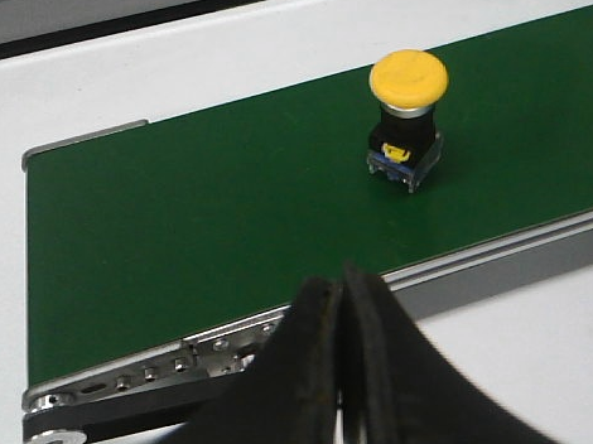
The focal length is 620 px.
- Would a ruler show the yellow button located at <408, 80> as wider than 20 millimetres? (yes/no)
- yes
